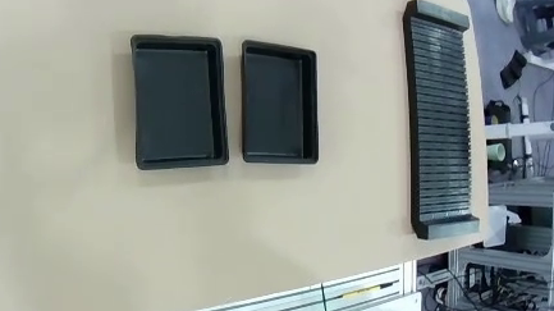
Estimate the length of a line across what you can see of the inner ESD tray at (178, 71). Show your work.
Actual size: about 13.0 cm
Opposite edges: (136, 102), (223, 99)
Size in the image = sqrt((223 - 136)^2 + (102 - 99)^2) = 87 px
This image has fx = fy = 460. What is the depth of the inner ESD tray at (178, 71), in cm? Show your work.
Depth = focal length * actual size / size in the image = 460 * 13.0 / 87 = 68.7 cm
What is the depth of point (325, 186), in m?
0.784
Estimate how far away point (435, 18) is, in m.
0.828
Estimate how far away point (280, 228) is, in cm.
75.4
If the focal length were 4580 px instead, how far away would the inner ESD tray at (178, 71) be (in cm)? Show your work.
Depth = focal length * actual size / size in the image = 4580 * 13.0 / 87 = 684.4 cm
